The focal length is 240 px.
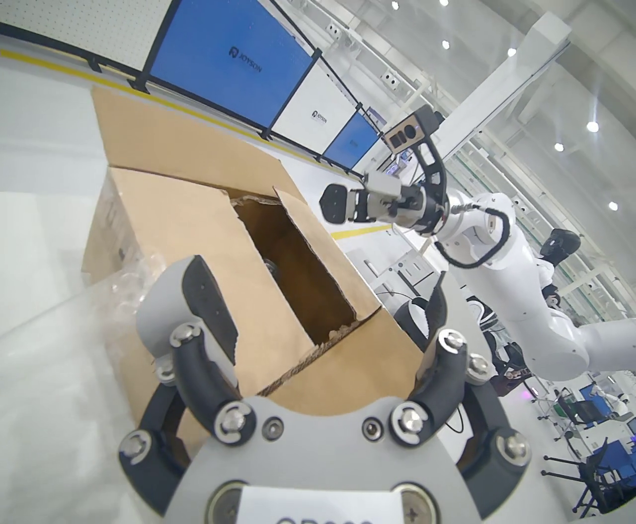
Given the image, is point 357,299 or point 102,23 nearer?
point 357,299

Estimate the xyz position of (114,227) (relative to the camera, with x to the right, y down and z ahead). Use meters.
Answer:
(-0.180, -0.030, 0.196)

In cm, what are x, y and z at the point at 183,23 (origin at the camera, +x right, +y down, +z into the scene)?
(-100.1, -171.1, 155.1)

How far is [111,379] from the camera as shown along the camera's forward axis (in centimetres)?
23.2

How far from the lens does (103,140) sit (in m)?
0.20

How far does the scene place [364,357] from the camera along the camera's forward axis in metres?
0.26

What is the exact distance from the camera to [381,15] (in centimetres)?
519.1

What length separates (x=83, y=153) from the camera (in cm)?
107.3

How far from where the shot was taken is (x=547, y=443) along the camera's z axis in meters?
2.93

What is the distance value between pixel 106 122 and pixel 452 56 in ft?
23.35

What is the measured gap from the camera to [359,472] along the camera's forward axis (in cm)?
5.0

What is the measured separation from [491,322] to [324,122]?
10.163ft

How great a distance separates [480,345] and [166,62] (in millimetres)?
2566

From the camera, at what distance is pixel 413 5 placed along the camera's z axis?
15.635 ft

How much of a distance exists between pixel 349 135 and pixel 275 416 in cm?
427.1

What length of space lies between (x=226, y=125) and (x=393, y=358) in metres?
2.69

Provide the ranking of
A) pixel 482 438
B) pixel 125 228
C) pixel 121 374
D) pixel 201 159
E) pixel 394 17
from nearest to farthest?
pixel 482 438 → pixel 125 228 → pixel 121 374 → pixel 201 159 → pixel 394 17

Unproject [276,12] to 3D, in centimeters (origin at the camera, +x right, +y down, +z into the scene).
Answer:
(-38.8, -205.5, 181.5)

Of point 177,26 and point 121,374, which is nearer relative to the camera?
point 121,374

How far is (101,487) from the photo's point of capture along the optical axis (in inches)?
7.10

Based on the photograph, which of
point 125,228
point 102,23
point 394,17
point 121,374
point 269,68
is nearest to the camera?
point 125,228

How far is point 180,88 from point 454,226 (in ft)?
8.32

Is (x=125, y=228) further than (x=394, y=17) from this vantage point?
No
